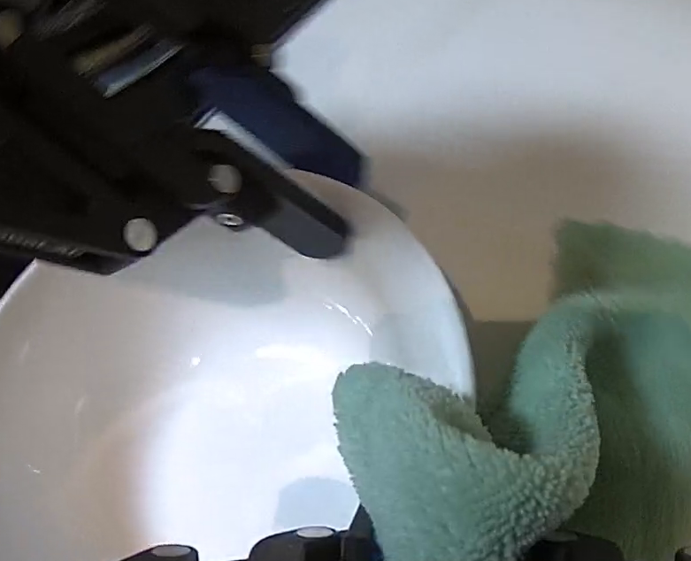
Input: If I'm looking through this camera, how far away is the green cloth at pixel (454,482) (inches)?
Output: 4.1 inches
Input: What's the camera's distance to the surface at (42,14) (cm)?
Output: 13.0 centimeters
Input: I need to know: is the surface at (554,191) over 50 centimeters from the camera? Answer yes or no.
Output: no
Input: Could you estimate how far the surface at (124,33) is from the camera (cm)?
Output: 39.0 centimeters
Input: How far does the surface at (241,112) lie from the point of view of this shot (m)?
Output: 0.178 meters
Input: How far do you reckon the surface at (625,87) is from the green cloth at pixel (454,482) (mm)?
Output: 263 millimeters
